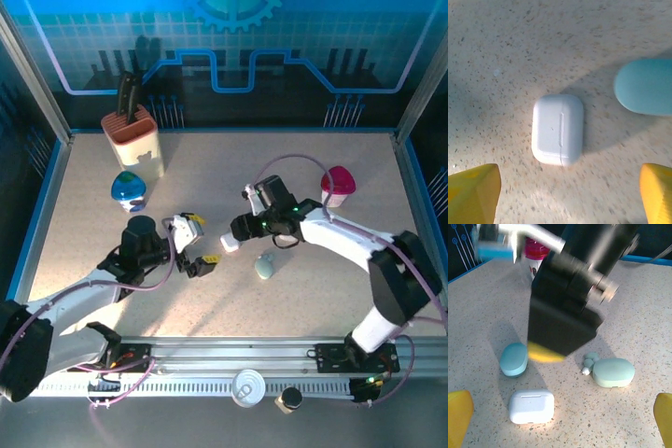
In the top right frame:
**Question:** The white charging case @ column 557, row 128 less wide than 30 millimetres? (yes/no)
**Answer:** no

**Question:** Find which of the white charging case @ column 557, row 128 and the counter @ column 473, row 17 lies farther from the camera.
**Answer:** the counter

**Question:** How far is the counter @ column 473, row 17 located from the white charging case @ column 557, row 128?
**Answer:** approx. 168 millimetres

